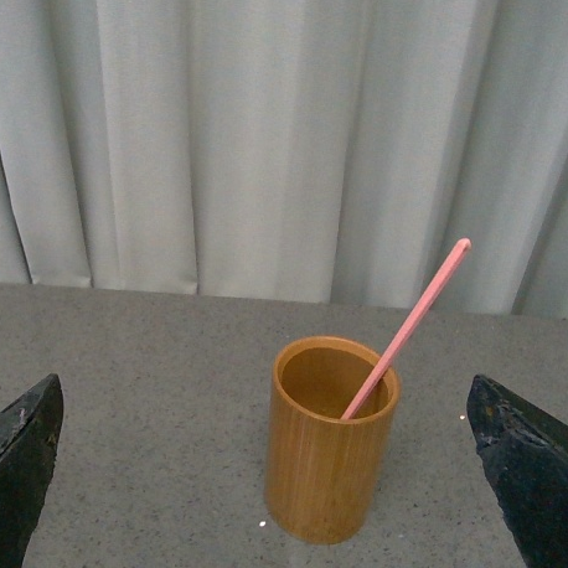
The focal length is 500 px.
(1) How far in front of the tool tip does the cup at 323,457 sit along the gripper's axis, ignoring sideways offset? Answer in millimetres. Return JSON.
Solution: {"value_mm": 136}
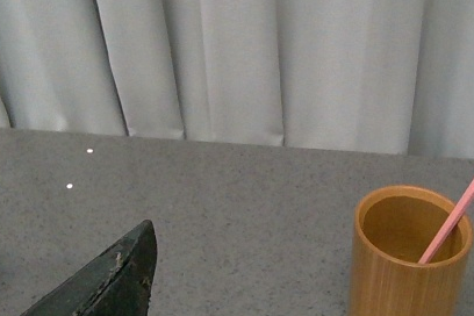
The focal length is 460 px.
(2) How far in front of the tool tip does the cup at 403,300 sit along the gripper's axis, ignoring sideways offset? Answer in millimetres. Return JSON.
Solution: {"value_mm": 136}
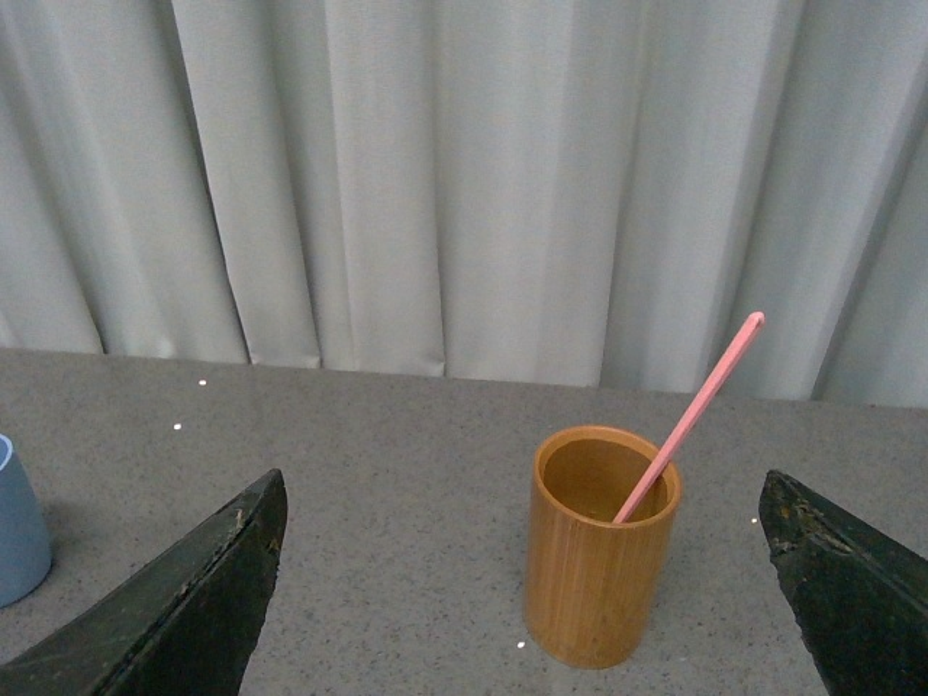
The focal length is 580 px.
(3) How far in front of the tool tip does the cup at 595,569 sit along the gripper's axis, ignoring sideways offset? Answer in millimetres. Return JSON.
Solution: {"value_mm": 135}
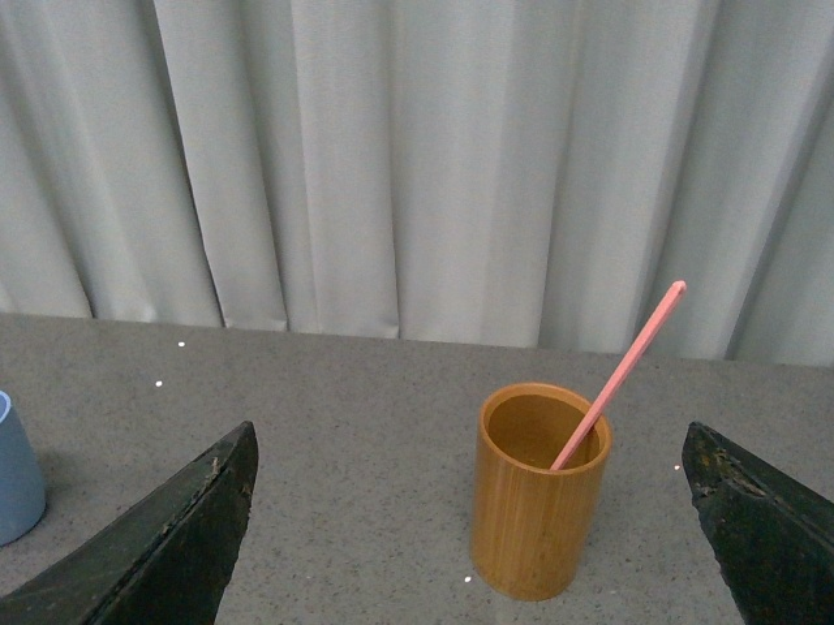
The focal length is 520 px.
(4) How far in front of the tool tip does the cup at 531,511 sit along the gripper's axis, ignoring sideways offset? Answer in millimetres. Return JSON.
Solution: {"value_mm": 136}
